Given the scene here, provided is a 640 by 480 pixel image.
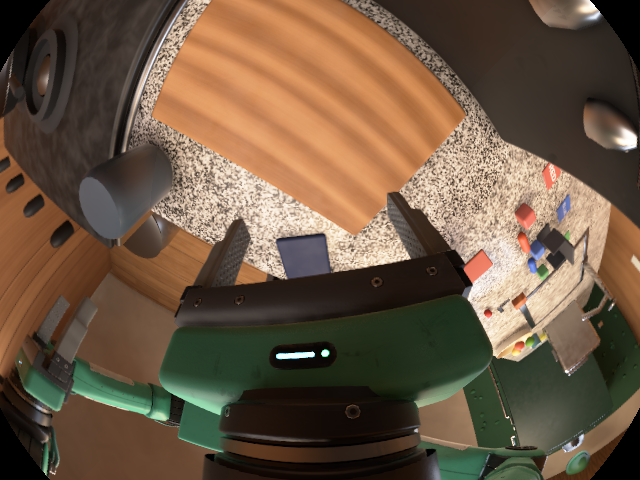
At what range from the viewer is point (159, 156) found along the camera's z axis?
10.18 inches

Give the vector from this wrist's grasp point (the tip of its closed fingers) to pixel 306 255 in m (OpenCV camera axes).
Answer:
(-0.021, 0.046, 0.229)

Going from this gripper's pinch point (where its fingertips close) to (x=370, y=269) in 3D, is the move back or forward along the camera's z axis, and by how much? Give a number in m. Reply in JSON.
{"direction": "back", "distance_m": 0.087}

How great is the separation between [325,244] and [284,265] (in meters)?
0.091

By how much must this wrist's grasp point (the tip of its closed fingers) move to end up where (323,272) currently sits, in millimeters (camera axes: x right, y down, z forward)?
(10, 81, 254)

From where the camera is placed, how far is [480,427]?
1.654 m

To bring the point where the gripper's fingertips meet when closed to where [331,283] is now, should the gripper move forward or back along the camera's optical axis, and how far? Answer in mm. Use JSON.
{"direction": "back", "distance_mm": 89}

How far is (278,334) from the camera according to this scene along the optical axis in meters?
0.061

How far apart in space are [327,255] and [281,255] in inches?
3.30

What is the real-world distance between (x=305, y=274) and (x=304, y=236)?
0.088 m

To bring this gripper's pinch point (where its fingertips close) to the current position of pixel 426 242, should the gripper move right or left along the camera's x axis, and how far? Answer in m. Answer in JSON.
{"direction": "right", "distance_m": 0.058}

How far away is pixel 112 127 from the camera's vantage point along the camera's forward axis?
0.671 ft

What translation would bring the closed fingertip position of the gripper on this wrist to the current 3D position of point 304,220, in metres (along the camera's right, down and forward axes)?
(-0.022, -0.014, 0.200)

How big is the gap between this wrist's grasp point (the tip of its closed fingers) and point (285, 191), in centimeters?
16.6

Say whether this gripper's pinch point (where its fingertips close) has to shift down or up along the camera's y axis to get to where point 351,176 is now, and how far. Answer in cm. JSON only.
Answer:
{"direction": "up", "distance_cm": 7.3}

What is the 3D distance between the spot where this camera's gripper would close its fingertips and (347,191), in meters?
0.166

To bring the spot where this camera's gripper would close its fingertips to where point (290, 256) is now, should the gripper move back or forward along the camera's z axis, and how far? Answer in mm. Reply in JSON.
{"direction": "forward", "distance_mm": 229}

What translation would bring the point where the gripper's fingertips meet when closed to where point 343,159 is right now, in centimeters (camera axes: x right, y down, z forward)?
(3.6, -9.3, 12.2)

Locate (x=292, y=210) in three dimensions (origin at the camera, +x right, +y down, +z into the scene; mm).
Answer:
(-45, -48, 352)

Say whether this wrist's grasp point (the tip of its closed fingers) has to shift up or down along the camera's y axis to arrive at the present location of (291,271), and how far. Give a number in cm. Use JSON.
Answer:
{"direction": "down", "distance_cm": 7.9}
